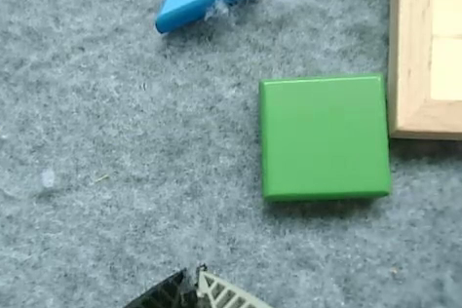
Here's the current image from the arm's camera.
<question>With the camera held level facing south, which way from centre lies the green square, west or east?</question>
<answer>West.</answer>
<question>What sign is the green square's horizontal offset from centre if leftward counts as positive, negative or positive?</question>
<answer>Negative.</answer>
